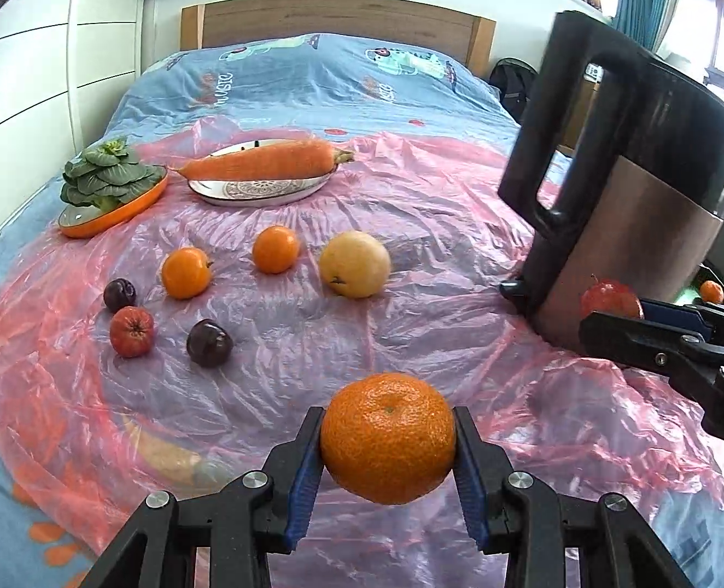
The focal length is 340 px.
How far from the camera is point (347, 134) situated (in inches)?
22.44

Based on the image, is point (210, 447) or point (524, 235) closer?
point (210, 447)

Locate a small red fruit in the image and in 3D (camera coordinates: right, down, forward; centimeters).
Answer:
(132, 330), at (-14.9, 1.9, 17.9)

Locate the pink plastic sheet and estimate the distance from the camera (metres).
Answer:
[328,343], 0.209 metres

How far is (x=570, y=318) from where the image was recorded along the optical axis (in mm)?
221

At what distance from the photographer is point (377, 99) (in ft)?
3.110

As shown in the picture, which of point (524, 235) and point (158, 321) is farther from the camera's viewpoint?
point (524, 235)

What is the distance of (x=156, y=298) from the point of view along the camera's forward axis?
23.3 cm

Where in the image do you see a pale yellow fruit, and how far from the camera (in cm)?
(354, 264), 23.3 cm

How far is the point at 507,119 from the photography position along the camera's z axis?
1.151m

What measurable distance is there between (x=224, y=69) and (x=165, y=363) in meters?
1.110

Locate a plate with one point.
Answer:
[258, 190]

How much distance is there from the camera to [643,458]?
137 mm

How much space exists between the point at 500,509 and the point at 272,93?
3.608ft

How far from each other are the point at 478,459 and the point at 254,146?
1.655ft

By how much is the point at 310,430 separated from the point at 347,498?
0.219 ft

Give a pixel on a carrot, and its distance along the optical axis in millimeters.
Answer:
(263, 160), 359 millimeters

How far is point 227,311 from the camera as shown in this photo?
0.736 feet

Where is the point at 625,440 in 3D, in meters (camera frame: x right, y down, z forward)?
(0.165, 0.088, 0.147)

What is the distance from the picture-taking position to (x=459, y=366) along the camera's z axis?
203mm

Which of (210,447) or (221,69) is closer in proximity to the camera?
(210,447)

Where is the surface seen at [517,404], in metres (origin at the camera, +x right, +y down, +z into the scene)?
(0.095, 0.067, 0.183)
